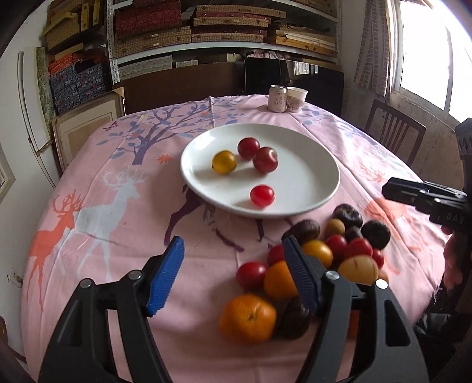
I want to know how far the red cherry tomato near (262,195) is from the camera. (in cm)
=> 22.3 cm.
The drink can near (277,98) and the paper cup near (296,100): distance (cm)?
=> Best guess: 6.9 cm.
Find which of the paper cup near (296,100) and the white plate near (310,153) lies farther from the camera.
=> The paper cup, I'd say.
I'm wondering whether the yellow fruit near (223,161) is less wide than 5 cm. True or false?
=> true
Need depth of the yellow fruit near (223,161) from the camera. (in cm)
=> The camera is 26.8 cm from the yellow fruit near (223,161).
